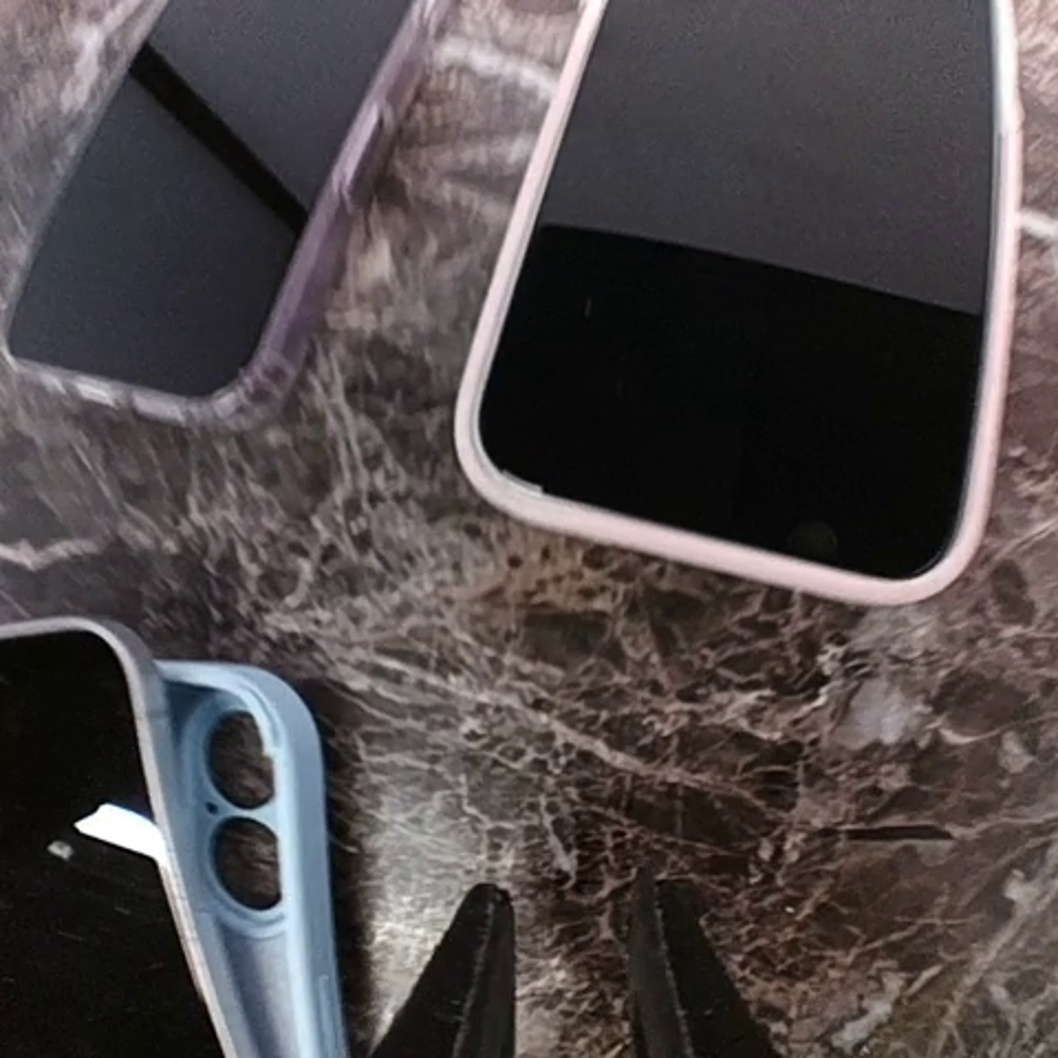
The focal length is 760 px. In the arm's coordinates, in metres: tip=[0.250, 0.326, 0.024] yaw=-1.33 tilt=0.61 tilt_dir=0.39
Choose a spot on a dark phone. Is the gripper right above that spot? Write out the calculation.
Dark phone: pixel (45, 924)
Spot straight below the gripper: (580, 891)
Gap right in the image ≈ -0.088 m
Gap up in the image ≈ -0.013 m
Image right, in the arm's axes = (cos(yaw), sin(yaw)) = (cos(-1.33), sin(-1.33)) = (0.238, -0.971)
Image up, in the arm's axes = (-sin(yaw), cos(yaw)) = (0.971, 0.238)
Move = gap right · image right + gap up · image up = -0.088 · (0.238, -0.971) + (-0.013) · (0.971, 0.238) = (-0.034, 0.082) m
Goal = tip + move = (0.250, 0.326) + (-0.034, 0.082) = (0.216, 0.408) m
Length of the move = √((-0.034)² + 0.082²) = 0.089 m
Lined up (within 0.02 m)? 0.089 ≥ 0.02, so no
